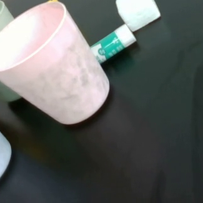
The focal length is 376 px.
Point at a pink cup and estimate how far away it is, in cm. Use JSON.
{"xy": [51, 66], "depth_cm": 24.8}
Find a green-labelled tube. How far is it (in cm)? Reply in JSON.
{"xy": [112, 44], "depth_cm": 32.5}
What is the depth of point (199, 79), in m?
0.26
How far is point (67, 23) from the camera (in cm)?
25.6
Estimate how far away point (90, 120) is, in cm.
28.8
